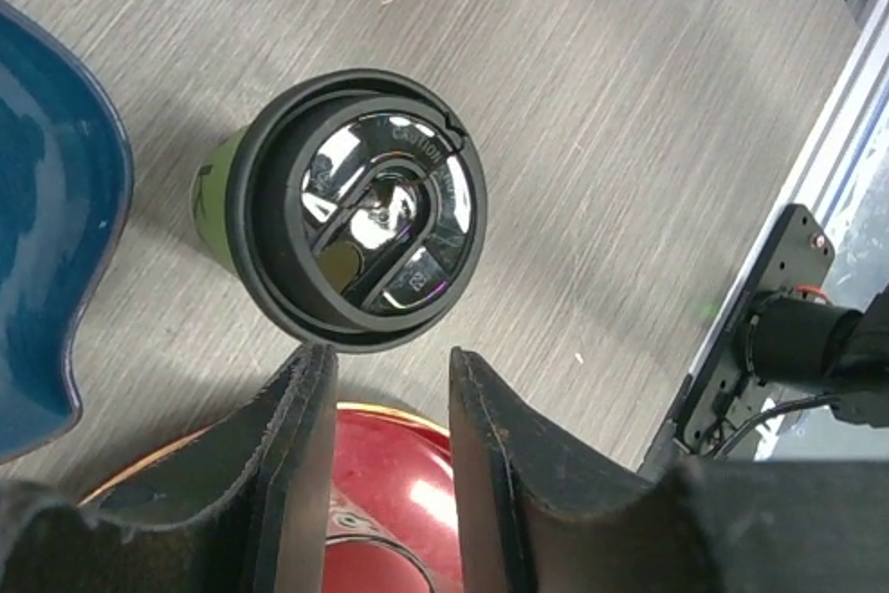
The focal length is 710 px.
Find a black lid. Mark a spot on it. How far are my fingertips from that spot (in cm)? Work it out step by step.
Where the fingertips would meet: pixel (389, 355), depth ≈ 14.9 cm
Black lid: pixel (357, 215), depth ≈ 21.0 cm
Forward = object depth - fingertip depth = 21.0 - 14.9 = 6.1 cm
Right of the fingertips ≈ -1.1 cm
Down from the fingertips ≈ -3.4 cm
Straight-line distance = √(forward² + right² + down²) = √(6.1² + (-1.1)² + (-3.4)²) = 7.1 cm
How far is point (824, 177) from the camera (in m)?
0.54
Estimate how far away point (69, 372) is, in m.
0.26
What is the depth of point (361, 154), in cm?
20.8
